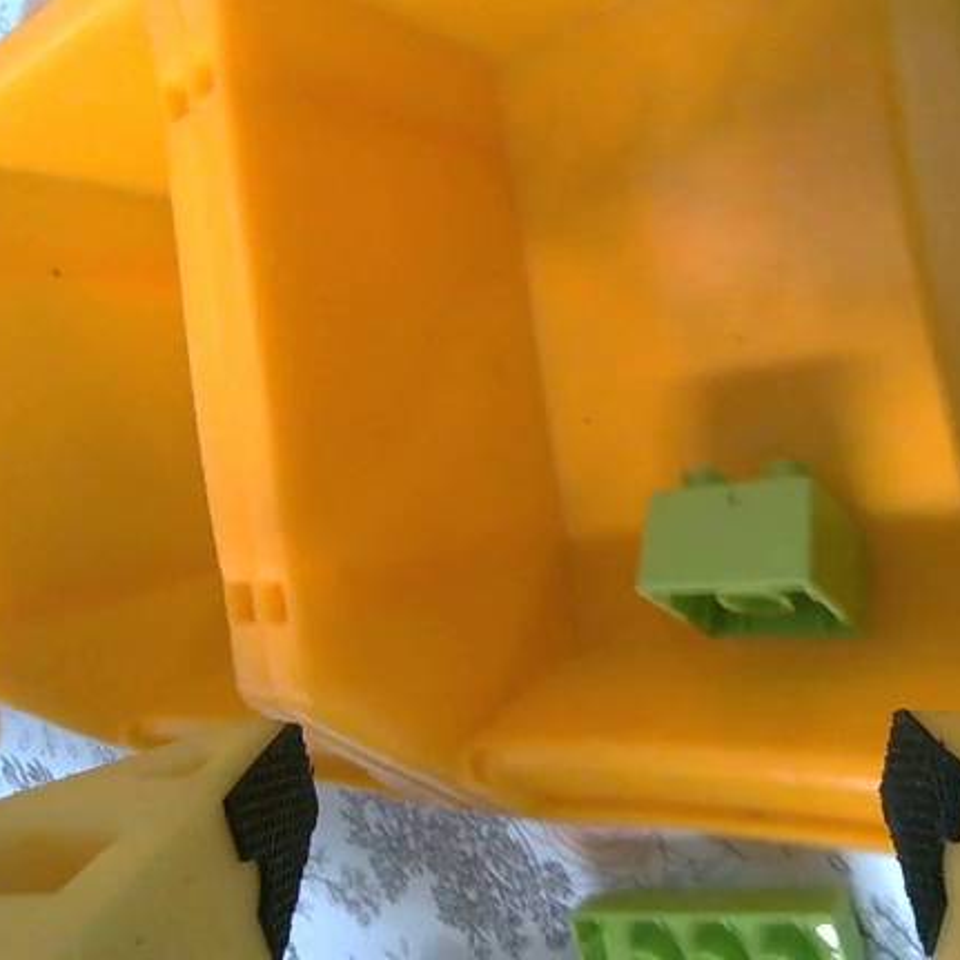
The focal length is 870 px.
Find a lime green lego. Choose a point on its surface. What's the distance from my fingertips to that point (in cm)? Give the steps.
Where the fingertips would meet: at (598, 756), depth ≈ 9.3 cm
Lime green lego: at (742, 557), depth ≈ 14.4 cm
Forward = object depth - fingertip depth = 14.4 - 9.3 = 5.1 cm
Right of the fingertips ≈ 2.5 cm
Down from the fingertips ≈ -1.3 cm
Distance = √(forward² + right² + down²) = √(5.1² + 2.5² + (-1.3)²) = 5.8 cm
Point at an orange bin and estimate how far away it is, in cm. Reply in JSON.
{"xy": [459, 214], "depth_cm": 18.6}
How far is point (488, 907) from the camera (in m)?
0.23
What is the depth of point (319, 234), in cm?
15.5
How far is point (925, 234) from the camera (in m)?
0.09
